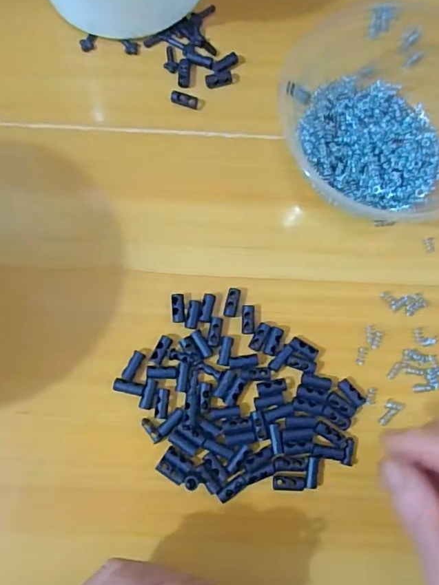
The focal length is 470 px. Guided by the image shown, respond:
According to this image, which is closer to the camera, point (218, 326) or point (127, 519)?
point (218, 326)

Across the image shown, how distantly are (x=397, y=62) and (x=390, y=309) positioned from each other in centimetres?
18.3

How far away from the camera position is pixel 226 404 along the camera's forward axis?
28.5 cm

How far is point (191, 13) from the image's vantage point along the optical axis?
34.5cm

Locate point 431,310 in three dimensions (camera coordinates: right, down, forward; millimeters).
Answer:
(139, 12, 306)

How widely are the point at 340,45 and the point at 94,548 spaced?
1.625 ft

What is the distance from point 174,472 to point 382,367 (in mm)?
145

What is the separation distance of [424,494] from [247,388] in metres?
0.113

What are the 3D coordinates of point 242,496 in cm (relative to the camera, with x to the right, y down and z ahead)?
(1.4, 12.3, 28.1)

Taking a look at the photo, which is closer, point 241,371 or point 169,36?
point 241,371

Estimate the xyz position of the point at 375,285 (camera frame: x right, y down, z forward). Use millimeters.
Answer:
(104, -5, 311)

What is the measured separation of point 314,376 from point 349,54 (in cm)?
23.5

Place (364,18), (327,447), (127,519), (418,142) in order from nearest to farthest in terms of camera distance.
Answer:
(327,447) < (418,142) < (364,18) < (127,519)

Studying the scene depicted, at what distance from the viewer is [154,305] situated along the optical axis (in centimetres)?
30.1

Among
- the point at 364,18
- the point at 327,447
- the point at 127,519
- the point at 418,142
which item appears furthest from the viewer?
the point at 127,519

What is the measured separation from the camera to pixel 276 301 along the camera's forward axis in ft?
1.009

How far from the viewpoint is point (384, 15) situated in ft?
1.143

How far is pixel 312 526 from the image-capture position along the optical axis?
10.92 inches

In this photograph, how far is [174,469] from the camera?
10.89 inches

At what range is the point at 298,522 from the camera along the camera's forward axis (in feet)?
0.911

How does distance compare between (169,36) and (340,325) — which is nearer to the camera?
(340,325)

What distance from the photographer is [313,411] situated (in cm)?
28.5

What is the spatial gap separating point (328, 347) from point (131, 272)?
13.5cm
